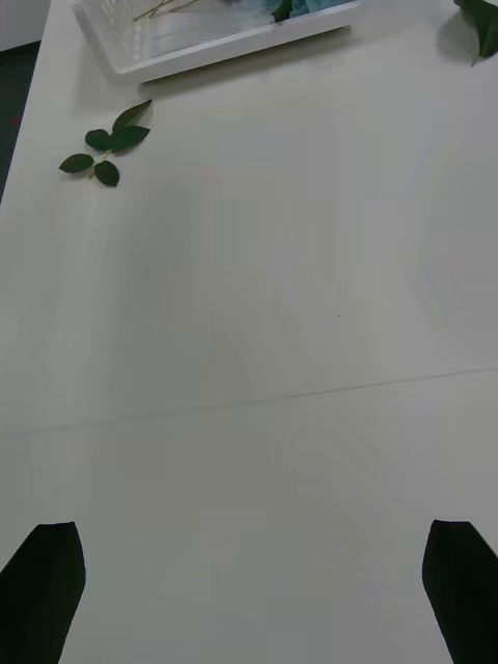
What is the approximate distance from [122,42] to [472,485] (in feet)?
2.308

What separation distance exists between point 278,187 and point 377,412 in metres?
0.263

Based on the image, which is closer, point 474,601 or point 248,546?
point 474,601

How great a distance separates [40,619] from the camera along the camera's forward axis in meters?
0.078

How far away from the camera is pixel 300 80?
513 millimetres

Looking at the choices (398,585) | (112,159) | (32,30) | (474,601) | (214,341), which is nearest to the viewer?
(474,601)

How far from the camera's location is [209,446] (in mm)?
342

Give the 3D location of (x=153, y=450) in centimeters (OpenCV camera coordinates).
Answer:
(-7.8, 10.1, 35.1)

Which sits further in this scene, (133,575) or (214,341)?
(214,341)

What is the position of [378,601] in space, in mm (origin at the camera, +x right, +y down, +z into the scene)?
(91, 181, 272)

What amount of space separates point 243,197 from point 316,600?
380mm

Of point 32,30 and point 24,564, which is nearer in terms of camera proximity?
point 24,564

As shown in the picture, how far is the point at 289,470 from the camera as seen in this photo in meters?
0.320

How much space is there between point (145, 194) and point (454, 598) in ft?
1.595

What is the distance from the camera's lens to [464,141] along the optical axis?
418mm

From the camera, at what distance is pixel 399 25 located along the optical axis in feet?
1.694

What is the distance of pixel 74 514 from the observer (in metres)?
0.343

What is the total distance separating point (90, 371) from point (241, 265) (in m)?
0.182

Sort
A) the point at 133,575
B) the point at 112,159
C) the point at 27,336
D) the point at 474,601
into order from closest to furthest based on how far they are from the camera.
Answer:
the point at 474,601, the point at 133,575, the point at 27,336, the point at 112,159

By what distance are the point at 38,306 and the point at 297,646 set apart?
399mm

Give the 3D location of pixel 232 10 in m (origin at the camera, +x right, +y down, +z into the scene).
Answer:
(-0.016, -0.479, 0.598)

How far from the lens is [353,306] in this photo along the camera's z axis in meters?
0.367

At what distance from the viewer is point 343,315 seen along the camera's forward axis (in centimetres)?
36.5
